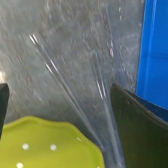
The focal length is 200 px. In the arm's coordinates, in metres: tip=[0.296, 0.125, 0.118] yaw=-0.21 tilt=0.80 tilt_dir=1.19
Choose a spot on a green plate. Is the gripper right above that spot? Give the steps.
Green plate: pixel (46, 155)
Spot straight below the gripper: (44, 72)
Error right in the image ≈ 0.000 m
Error up in the image ≈ -0.105 m
Image right, in the arm's axes = (cos(yaw), sin(yaw)) = (cos(-0.21), sin(-0.21)) = (0.978, -0.208)
Image up, in the arm's axes = (-sin(yaw), cos(yaw)) = (0.208, 0.978)
Move = error right × image right + error up × image up = 0.000 × (0.978, -0.208) + (-0.105) × (0.208, 0.978) = (-0.022, -0.103) m
Target = tip + move = (0.296, 0.125) + (-0.022, -0.103) = (0.274, 0.022) m
Distance to move = √((-0.022)² + (-0.103)²) = 0.105 m
Lined up (within 0.02 m)? 0.105 ≥ 0.02, so no
